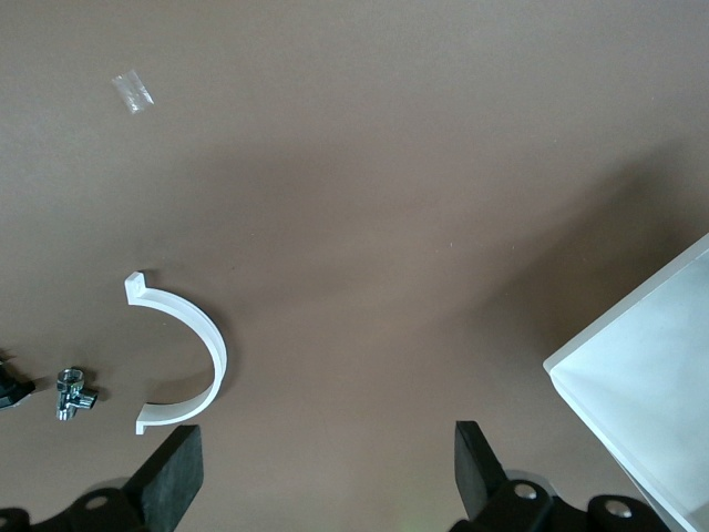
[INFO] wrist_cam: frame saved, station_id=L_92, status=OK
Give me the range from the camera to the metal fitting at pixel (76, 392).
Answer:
about 46.2 centimeters
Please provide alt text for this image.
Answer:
A downward view of a brownish-grey surface with a white curved part, a shiny metal fitting, a small clear plastic packet and part of a white container, with black gripper fingers at the lower edge.
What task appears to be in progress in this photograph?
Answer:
The task is not certain, but the scene suggests that a gripper is about to pick up small parts scattered on a flat surface, possibly to place them in the white container.
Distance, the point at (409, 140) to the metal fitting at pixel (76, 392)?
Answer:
about 43.8 centimeters
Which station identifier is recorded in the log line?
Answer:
The recorded station identifier is L_92.
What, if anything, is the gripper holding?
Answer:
The gripper does not appear to be holding anything, as its black fingers are apart with only the bare surface visible between them.
